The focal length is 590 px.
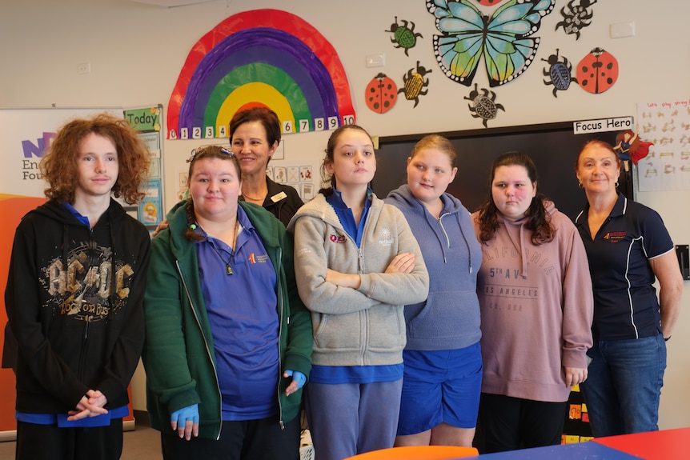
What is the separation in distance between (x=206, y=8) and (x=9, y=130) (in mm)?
1558

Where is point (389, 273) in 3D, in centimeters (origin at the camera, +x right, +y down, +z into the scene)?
(15, 14, 195)

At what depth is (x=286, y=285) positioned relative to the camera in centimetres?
196

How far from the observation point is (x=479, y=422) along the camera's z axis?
11.3ft

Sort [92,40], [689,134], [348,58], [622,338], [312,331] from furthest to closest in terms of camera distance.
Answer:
[92,40] → [348,58] → [689,134] → [622,338] → [312,331]

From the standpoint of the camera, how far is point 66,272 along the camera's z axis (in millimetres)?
1755

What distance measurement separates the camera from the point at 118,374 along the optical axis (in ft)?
5.72

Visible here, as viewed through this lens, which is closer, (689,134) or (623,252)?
(623,252)

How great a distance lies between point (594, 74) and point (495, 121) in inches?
22.5

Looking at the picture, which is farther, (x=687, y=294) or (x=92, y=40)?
(x=92, y=40)

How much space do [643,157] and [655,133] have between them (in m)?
0.15

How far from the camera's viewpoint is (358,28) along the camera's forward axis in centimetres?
372

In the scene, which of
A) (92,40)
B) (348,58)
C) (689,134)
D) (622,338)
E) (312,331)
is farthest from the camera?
(92,40)

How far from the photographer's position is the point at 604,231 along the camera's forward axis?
2457 millimetres

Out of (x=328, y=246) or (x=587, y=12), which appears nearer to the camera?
(x=328, y=246)

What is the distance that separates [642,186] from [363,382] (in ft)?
6.81

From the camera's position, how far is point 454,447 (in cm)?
139

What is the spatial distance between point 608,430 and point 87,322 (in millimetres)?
2059

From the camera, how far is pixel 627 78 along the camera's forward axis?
3146mm

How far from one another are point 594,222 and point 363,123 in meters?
1.67

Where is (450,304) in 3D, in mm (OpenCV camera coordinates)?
(377, 267, 2119)

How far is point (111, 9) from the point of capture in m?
4.33

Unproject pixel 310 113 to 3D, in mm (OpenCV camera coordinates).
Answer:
(-222, -763, 3861)
